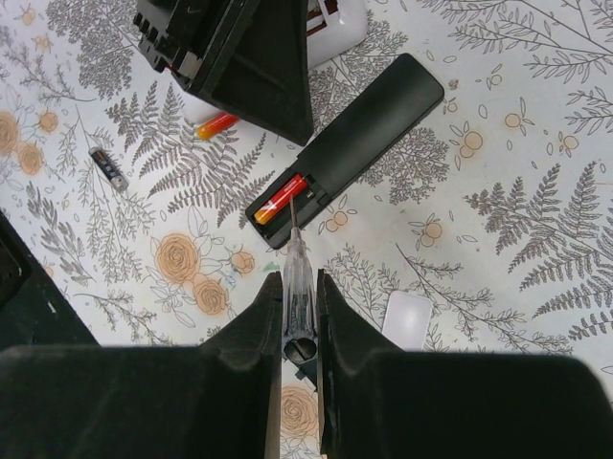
| measured depth of the surface at (75, 195) | 12.7 inches |
| the surface at (299, 262) camera distance | 6.2 inches |
| pixel of the small white cover | (407, 318) |
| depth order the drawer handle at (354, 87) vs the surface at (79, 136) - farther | no drawer handle visible |
